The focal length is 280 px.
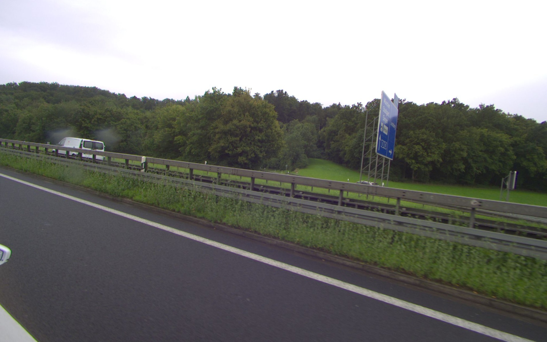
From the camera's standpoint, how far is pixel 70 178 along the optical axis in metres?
12.3

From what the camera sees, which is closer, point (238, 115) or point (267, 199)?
point (267, 199)

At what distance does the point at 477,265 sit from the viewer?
5061 mm

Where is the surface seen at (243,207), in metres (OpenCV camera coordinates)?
(-0.88, 0.79, 7.88)

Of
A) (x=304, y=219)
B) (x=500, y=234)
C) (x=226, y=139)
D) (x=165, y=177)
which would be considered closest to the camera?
(x=500, y=234)

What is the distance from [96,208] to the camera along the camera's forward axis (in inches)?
311

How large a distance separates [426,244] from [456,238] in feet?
1.81

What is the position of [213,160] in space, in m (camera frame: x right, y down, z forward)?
(-9.66, -2.84, 44.46)

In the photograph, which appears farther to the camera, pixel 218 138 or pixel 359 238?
pixel 218 138

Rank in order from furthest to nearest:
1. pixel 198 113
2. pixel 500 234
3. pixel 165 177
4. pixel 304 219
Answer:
1. pixel 198 113
2. pixel 165 177
3. pixel 304 219
4. pixel 500 234

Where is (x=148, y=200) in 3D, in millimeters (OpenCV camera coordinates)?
(-4148, 682, 9264)

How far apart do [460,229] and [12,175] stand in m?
17.2

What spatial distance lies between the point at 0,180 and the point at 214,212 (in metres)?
9.25

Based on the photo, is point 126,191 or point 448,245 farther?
point 126,191

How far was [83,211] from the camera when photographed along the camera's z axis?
7.24 meters

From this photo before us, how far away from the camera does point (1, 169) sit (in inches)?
592

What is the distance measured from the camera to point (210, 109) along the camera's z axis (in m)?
39.8

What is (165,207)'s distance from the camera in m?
8.76

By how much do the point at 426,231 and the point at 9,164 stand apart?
21.0m

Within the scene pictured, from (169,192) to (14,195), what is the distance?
438 cm

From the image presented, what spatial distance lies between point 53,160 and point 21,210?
9.10 m

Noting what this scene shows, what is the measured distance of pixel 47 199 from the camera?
8280 millimetres

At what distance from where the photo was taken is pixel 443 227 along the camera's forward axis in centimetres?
545
